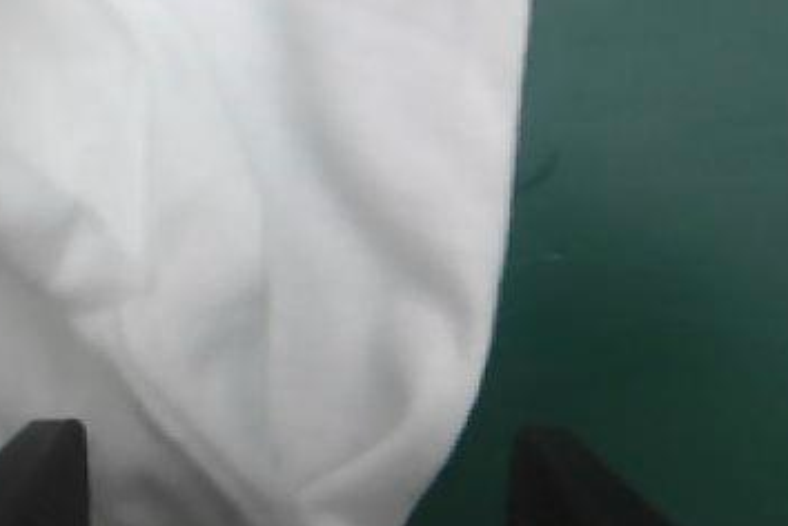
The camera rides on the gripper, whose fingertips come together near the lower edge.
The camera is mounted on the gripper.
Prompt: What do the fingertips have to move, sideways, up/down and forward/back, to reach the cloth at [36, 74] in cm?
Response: left: 3.1 cm, then up: 4.2 cm, then forward: 2.7 cm

